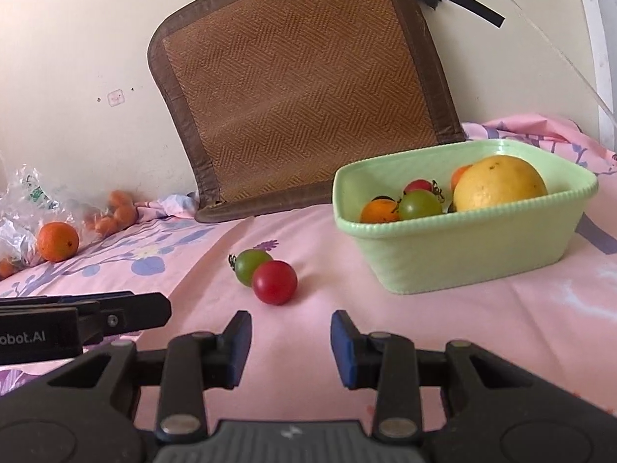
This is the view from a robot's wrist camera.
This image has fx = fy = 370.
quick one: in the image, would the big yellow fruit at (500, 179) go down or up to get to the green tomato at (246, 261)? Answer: down
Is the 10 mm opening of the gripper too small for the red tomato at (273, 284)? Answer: Yes
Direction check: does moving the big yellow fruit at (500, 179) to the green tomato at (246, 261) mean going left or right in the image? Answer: left
